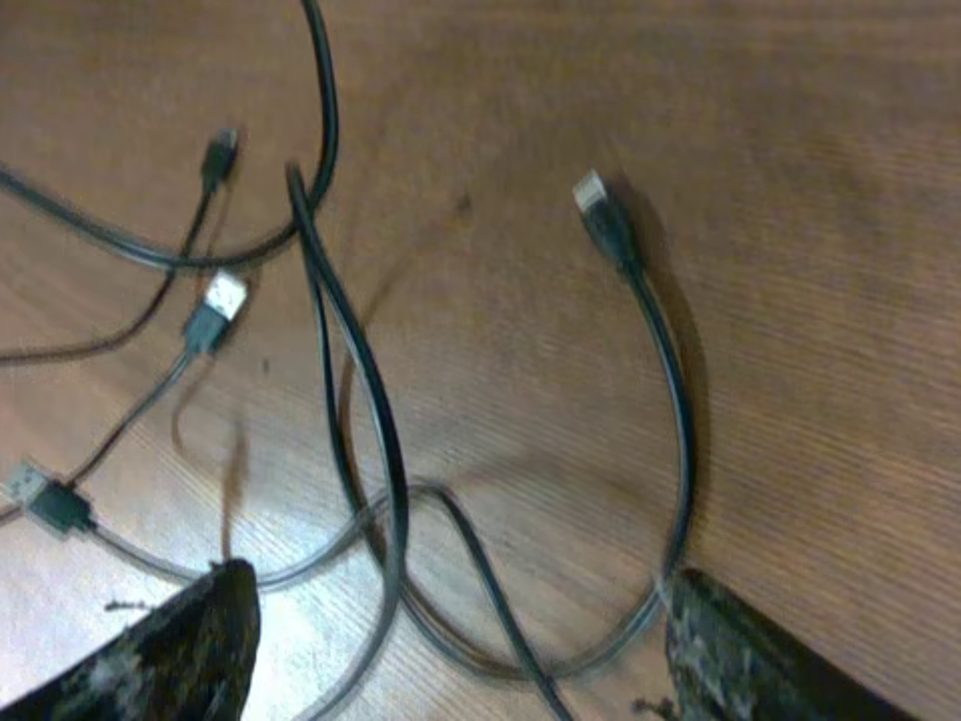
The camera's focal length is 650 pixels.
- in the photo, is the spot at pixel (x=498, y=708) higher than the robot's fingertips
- no
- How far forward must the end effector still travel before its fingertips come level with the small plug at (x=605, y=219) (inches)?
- roughly 3.8in
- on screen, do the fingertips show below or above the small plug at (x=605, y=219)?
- below
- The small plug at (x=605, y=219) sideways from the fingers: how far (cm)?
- right by 3.5cm
